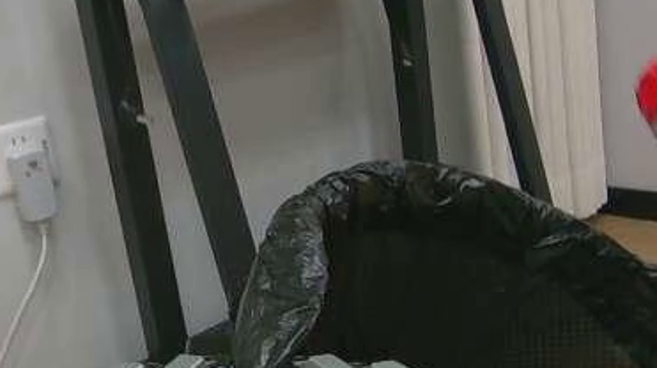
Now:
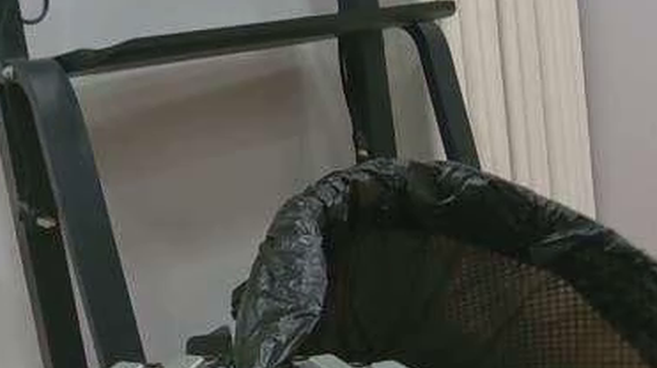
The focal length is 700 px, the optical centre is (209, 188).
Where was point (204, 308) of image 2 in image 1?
[256, 217]
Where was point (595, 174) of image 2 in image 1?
[603, 87]
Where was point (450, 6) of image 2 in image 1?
out of view
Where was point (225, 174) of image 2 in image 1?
[273, 88]
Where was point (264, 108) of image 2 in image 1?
[307, 25]
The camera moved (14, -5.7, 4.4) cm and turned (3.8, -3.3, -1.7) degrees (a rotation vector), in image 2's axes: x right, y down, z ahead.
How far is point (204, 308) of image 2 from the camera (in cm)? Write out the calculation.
Same point in image 1: (256, 217)
Lens distortion: small
Corrected for the turn = (256, 217) rotated by (-3.8, 3.3, 1.7) degrees = (295, 266)
Shift in x = 295 − 204 = 91 px
Pixels from centre = 295 − 209 = 86 px
Depth = (focal length × move right − pixels from centre × move ahead) / shift = (700 × 14 − 86 × 4.4) / 91 = (9800 − 378.4) / 91 = 9421.6 / 91 = 103.5 cm
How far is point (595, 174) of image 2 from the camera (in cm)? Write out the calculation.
Same point in image 1: (603, 87)
Lens distortion: small
Corrected for the turn = (603, 87) rotated by (-3.8, 3.3, 1.7) degrees = (657, 144)
Shift in x = 657 − 595 = 62 px
Pixels from centre = 657 − 209 = 448 px
Depth = (focal length × move right − pixels from centre × move ahead) / shift = (700 × 14 − 448 × 4.4) / 62 = (9800 − 1971.2) / 62 = 7828.8 / 62 = 126.3 cm
